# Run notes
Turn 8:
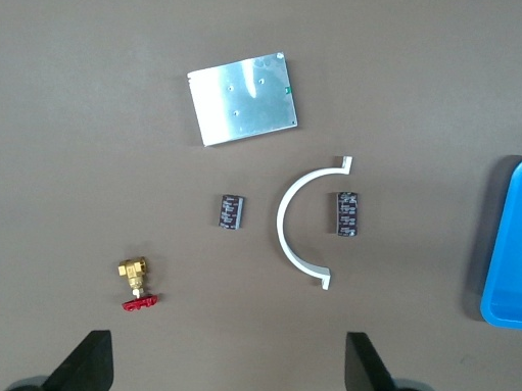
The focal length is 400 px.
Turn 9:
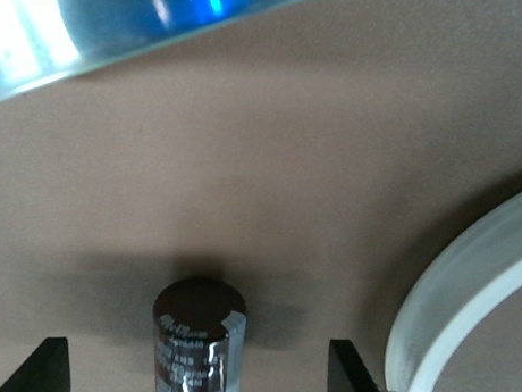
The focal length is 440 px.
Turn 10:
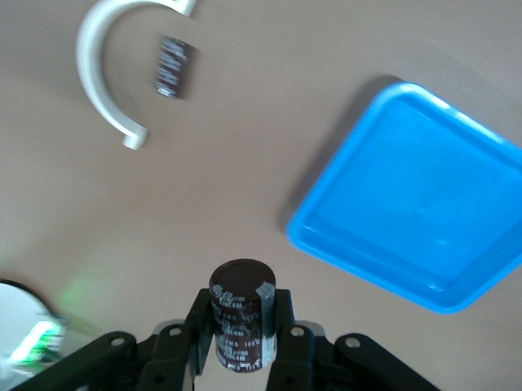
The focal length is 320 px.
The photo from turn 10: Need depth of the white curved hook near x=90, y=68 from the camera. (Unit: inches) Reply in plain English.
That's 14.6 inches.
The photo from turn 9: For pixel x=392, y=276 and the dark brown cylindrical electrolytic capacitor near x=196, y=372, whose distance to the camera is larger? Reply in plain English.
Pixel x=392, y=276, it's more distant.
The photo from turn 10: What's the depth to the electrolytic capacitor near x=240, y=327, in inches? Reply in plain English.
The electrolytic capacitor near x=240, y=327 sits about 5.2 inches away.
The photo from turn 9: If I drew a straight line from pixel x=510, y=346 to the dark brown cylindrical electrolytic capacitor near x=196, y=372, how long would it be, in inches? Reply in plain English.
Roughly 4.7 inches.
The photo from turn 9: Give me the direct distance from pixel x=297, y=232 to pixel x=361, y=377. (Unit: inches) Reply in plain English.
Just about 1.8 inches.
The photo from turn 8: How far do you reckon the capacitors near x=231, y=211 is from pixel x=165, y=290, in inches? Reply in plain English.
Just about 6.7 inches.
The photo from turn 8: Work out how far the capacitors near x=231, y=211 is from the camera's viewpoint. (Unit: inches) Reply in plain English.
The capacitors near x=231, y=211 sits about 22.3 inches away.
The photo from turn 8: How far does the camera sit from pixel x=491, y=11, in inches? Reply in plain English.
Depth: 22.1 inches.
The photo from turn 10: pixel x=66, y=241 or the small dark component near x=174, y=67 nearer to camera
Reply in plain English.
The small dark component near x=174, y=67 is the nearer one.
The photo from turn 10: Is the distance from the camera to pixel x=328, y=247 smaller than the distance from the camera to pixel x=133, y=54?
nope
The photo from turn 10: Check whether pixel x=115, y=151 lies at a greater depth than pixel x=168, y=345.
yep
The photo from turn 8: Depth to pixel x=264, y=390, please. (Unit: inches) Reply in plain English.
About 25.2 inches.
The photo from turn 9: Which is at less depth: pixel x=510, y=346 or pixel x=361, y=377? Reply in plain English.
It's pixel x=361, y=377.
